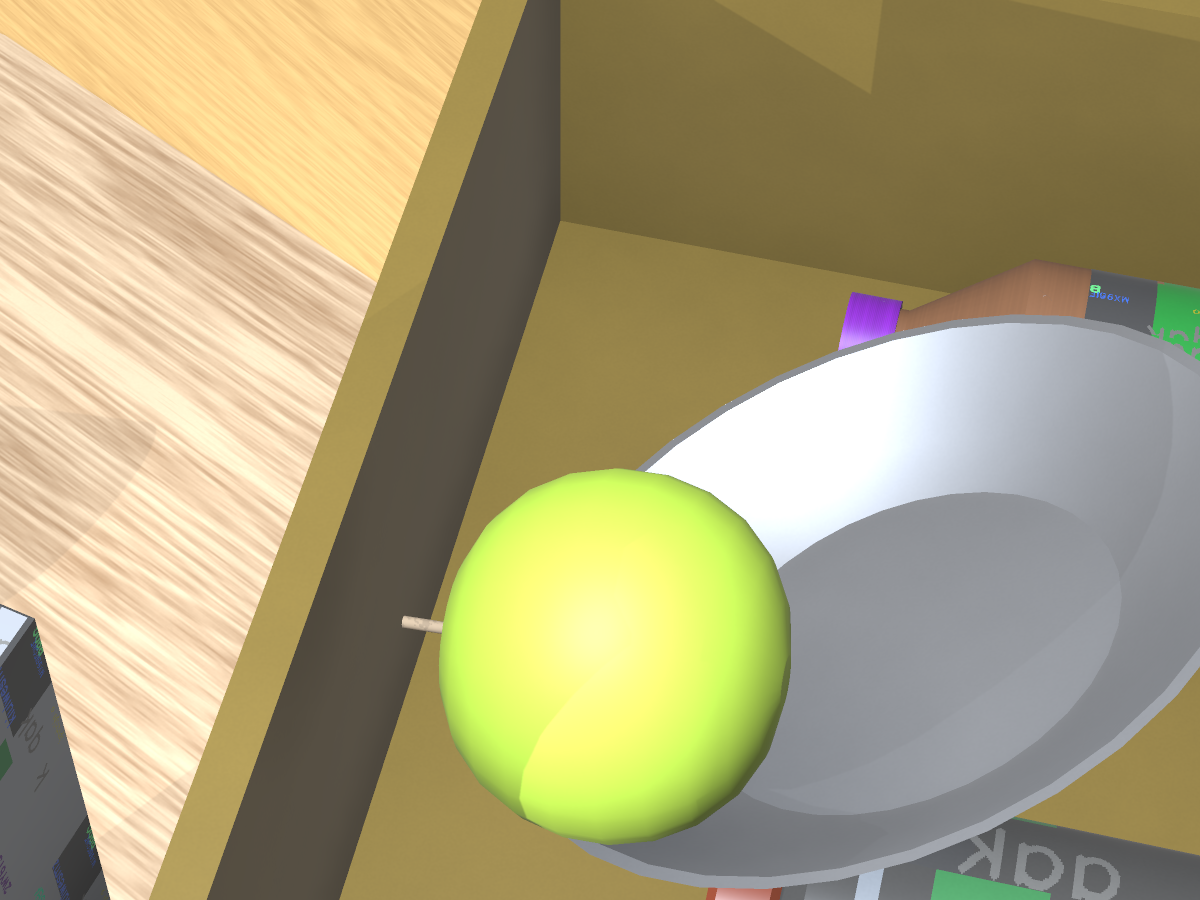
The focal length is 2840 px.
1. From this vantage point, how far off is the plate at (950, 584)?
62.3 cm
2. dist the surface at (582, 483) to the plate at (950, 584)?
10.5 cm
3. I need to know if the surface at (489, 129) is closer than 36 cm to the camera. Return a boolean.
false
4. Which has more distance from the camera: the surface at (570, 228) or the surface at (582, 483)?
the surface at (570, 228)
5. The surface at (429, 460): how much farther than the surface at (641, 751)?
13.7 cm
